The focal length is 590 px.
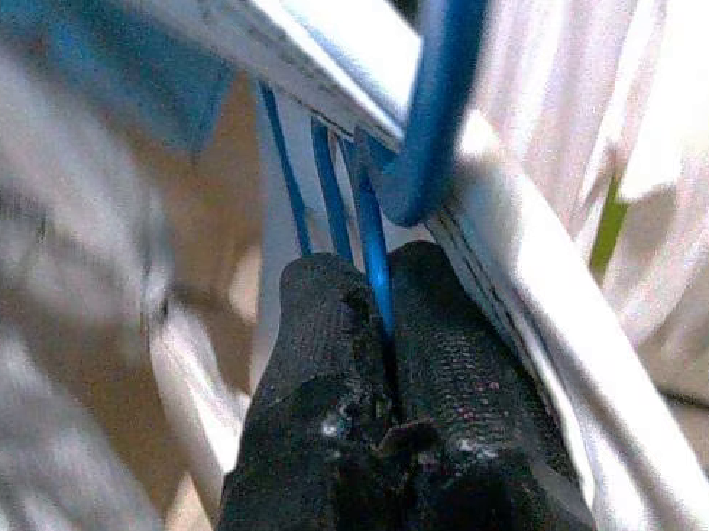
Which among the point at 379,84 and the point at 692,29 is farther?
the point at 692,29

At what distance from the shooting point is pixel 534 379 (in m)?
0.070

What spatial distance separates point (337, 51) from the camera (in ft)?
0.207

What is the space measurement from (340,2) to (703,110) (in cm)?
62.0

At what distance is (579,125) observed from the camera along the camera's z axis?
642mm

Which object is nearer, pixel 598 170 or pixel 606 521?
pixel 606 521

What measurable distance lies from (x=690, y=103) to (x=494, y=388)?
24.00 inches

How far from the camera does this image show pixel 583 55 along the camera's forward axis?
0.607 m

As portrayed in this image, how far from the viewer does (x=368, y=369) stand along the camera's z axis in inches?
2.68

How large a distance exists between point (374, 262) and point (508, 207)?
0.071 feet

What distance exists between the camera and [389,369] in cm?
7.2

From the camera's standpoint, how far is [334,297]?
78 mm

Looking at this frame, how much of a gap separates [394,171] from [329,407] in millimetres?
28

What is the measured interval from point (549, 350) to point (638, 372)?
1.3cm

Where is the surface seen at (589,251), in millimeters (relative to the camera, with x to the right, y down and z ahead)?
(285, -18, 718)

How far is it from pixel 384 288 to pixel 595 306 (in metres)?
0.027

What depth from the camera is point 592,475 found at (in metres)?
0.072

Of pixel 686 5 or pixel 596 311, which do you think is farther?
pixel 686 5

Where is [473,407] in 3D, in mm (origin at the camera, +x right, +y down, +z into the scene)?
(13, 15, 63)

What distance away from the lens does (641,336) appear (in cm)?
75.9

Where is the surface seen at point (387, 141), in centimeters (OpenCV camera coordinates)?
(0.4, -1.5, 6.8)
